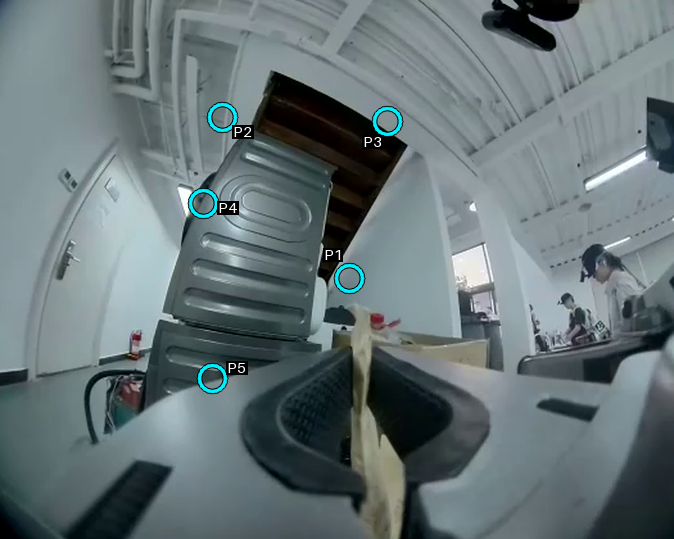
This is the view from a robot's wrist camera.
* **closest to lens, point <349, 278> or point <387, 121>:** Point <387, 121>
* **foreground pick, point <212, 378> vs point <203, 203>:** Point <212, 378>
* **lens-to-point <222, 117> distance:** 1.36 m
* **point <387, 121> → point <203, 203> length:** 1.37 m
